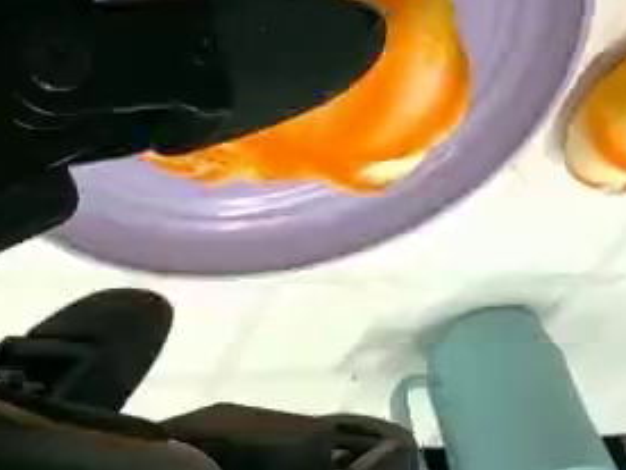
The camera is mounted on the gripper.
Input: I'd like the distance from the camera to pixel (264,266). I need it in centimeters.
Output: Somewhere near 35.3 centimeters.
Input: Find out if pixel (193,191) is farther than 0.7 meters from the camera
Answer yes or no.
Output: no
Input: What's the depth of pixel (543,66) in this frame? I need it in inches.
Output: Pixel (543,66) sits about 12.1 inches away.
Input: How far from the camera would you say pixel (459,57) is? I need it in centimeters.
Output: Looks like 27.2 centimeters.
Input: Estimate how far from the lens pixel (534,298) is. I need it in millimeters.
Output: Roughly 467 millimeters from the viewpoint.
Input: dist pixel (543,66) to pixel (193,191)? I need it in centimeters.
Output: Estimated: 13.0 centimeters.
